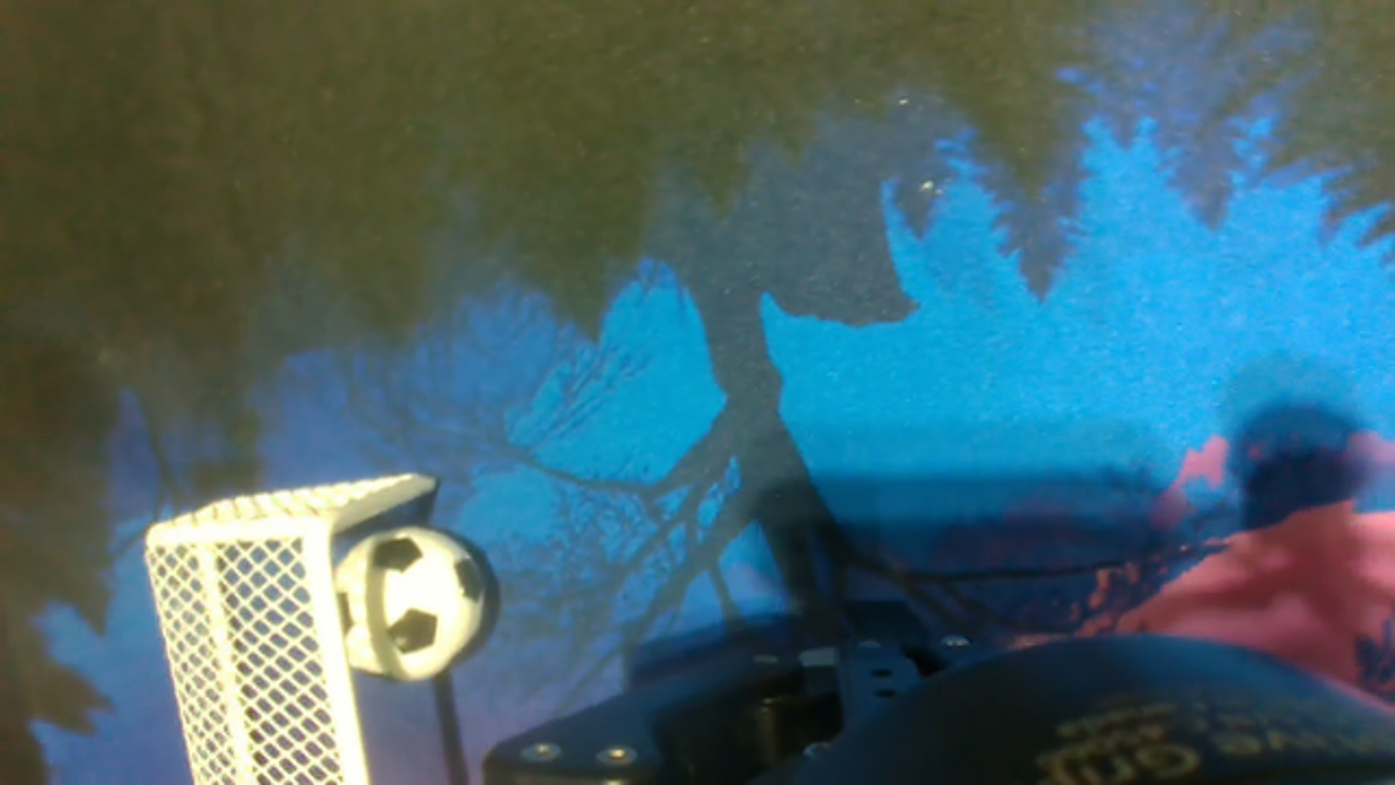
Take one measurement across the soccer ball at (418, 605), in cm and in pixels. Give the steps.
Physical span ≈ 3.4 cm
Edge pixels: (405, 529), (431, 677)
Span in pixels = √((431 − 405)² + (677 − 529)²) = 150 px
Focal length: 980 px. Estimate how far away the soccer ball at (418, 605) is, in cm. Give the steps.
Depth = focal length × physical span / span in pixels = 980 × 3.4 / 150 = 22.2 cm
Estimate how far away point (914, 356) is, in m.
0.231
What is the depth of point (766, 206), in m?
0.233
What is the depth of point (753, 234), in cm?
23.4
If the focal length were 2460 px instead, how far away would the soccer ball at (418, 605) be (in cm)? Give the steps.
Depth = focal length × physical span / span in pixels = 2460 × 3.4 / 150 = 55.8 cm
